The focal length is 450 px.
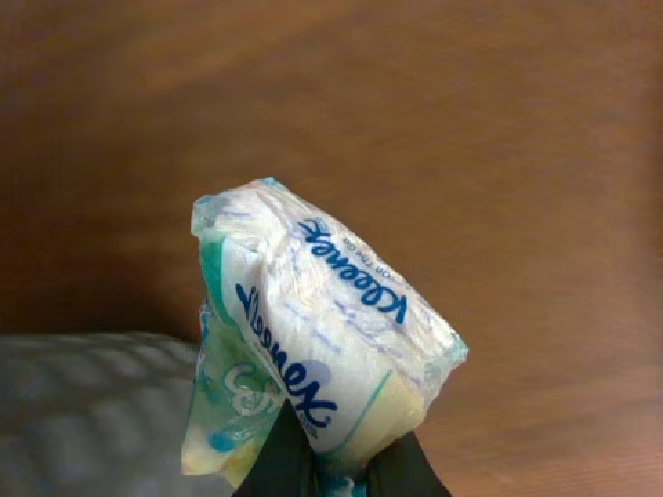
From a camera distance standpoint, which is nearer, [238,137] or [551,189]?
[551,189]

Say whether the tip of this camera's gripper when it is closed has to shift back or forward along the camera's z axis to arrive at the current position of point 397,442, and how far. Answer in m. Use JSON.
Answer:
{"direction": "back", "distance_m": 0.025}

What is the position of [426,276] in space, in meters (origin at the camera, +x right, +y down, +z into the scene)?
(0.053, 0.016, 0.251)

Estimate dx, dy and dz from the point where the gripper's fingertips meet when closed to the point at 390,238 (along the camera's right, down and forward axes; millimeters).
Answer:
(32, -40, 163)

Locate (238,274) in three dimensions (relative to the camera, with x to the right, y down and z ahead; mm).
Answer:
(-17, 5, 81)

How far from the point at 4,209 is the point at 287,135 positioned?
0.242 m

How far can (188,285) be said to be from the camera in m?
0.300

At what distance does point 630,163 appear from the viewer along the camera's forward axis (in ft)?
0.723

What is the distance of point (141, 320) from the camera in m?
0.311

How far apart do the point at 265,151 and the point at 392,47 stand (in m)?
0.099

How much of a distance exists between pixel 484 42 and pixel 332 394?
0.238 m

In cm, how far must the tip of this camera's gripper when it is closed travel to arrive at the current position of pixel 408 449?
2.9

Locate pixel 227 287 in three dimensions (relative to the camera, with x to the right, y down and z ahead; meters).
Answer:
(-0.019, 0.007, 0.083)

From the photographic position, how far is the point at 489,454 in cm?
23.7

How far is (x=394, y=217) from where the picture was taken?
25.8 cm

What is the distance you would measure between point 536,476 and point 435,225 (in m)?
0.143

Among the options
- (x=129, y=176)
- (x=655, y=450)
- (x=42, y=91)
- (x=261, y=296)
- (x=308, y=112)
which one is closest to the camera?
(x=261, y=296)

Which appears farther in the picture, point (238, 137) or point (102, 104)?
point (102, 104)

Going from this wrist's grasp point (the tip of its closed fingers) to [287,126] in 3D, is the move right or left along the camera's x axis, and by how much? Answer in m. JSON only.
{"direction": "left", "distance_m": 0.029}

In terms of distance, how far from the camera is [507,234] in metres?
0.238

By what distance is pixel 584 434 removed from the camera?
0.729ft

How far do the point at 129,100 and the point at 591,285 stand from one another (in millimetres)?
318

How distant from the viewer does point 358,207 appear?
0.265 metres

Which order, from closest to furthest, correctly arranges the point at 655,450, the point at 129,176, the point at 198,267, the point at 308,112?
the point at 655,450 → the point at 308,112 → the point at 198,267 → the point at 129,176

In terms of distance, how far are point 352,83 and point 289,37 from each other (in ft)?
0.176

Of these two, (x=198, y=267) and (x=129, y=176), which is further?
(x=129, y=176)

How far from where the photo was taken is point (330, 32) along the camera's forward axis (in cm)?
27.4
